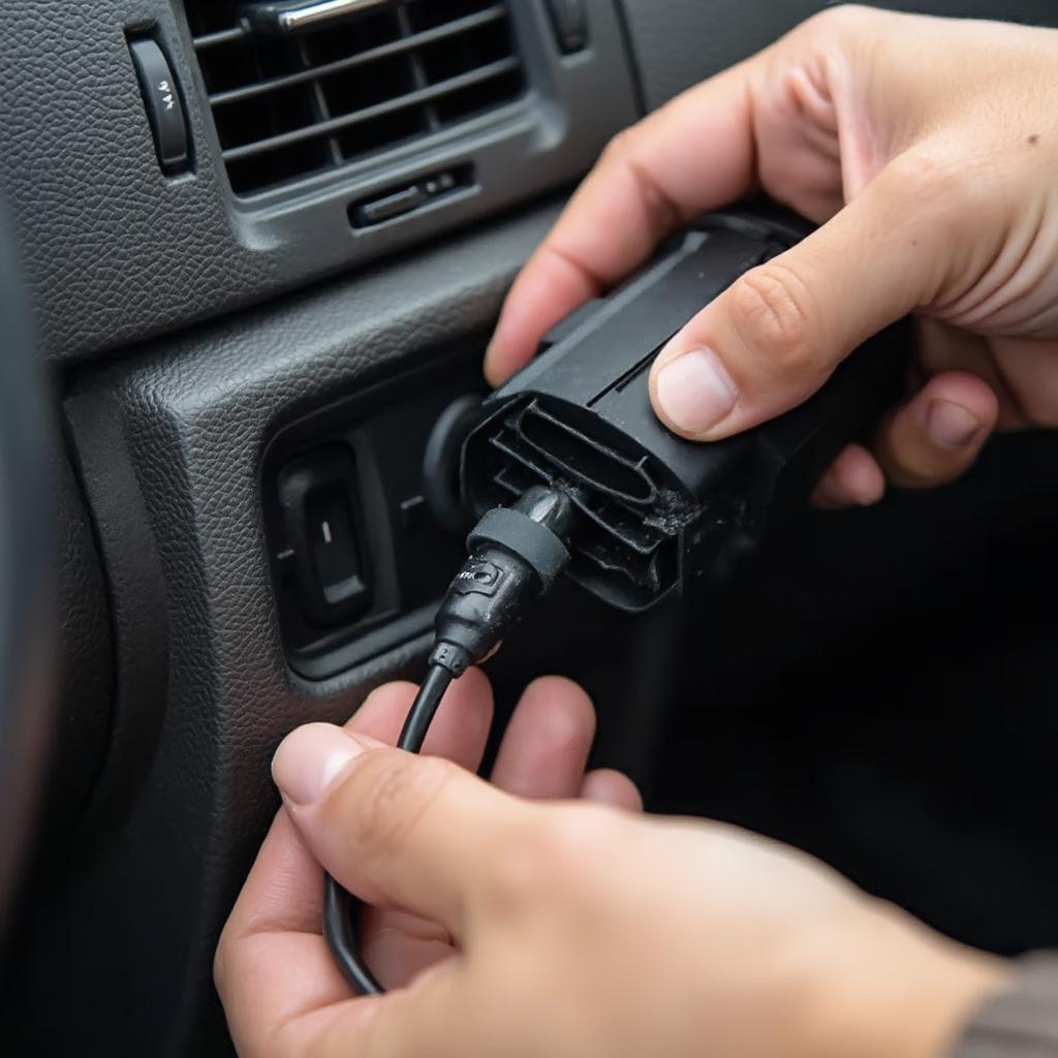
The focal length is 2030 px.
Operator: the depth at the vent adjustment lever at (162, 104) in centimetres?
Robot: 41.5 cm.
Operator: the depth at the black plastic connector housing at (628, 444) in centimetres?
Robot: 40.9 cm.
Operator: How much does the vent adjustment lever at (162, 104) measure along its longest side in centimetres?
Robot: 2.8 cm.
